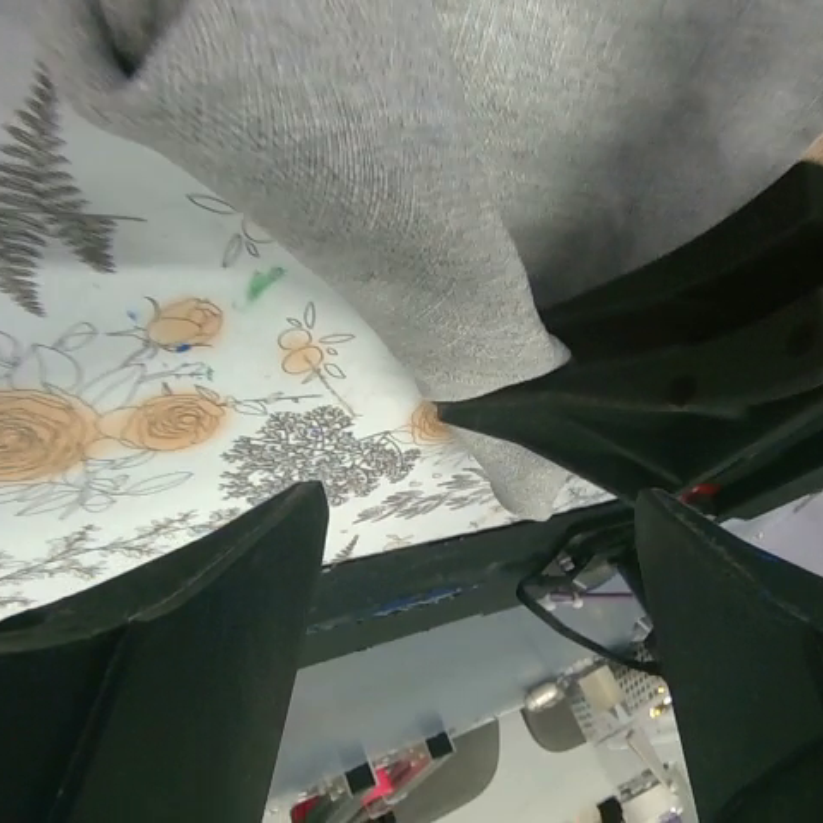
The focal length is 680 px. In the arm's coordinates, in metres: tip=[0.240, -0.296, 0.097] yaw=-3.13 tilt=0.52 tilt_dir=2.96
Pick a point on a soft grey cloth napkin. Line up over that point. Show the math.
Soft grey cloth napkin: pixel (450, 155)
Going straight down, the gripper lands at: (380, 339)
Gap right in the image ≈ 0.017 m
Gap up in the image ≈ 0.056 m
Image right, in the arm's axes = (cos(yaw), sin(yaw)) = (cos(-3.13), sin(-3.13)) = (-1.000, -0.012)
Image up, in the arm's axes = (-sin(yaw), cos(yaw)) = (0.012, -1.000)
Move = gap right × image right + gap up × image up = 0.017 × (-1.000, -0.012) + 0.056 × (0.012, -1.000) = (-0.016, -0.056) m
Target = tip + move = (0.240, -0.296) + (-0.016, -0.056) = (0.224, -0.352) m
Distance to move = √((-0.016)² + (-0.056)²) = 0.058 m
Already lined up (within 0.02 m)? 0.058 ≥ 0.02, so no
